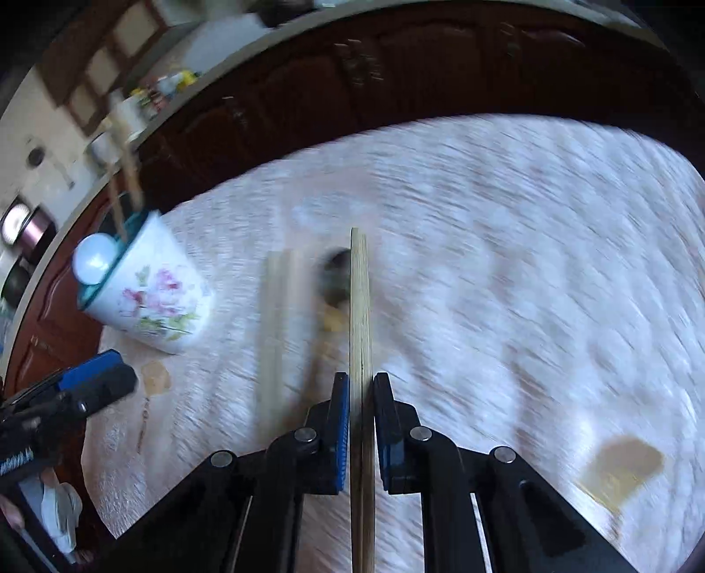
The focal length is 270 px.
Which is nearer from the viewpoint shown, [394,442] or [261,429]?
[394,442]

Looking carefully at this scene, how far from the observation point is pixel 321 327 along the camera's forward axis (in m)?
0.186

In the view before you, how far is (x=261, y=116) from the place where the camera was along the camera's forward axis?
66.6 centimetres

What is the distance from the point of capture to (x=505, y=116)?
0.165 meters

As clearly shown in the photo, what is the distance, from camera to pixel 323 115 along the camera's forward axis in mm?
662

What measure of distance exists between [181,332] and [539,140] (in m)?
0.360

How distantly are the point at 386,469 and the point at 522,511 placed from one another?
0.135 feet

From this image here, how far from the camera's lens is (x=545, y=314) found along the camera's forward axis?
0.134 meters

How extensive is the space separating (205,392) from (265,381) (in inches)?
2.51

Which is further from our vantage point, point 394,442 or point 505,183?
point 505,183

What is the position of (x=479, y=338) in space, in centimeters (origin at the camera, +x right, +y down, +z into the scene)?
(7.1, 1.4, 14.4)

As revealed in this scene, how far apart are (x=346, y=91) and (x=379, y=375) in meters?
0.804

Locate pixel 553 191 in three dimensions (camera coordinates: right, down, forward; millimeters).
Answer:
(152, -93, 151)

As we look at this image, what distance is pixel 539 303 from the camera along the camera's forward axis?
13.9cm

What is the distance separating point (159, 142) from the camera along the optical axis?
715 mm

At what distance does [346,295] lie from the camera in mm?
187

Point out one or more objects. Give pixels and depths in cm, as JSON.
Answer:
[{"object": "single chopstick", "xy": [359, 300], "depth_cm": 15.4}, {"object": "quilted cloth", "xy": [507, 265], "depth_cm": 15.9}]

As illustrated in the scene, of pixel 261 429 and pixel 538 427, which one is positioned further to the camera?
pixel 261 429
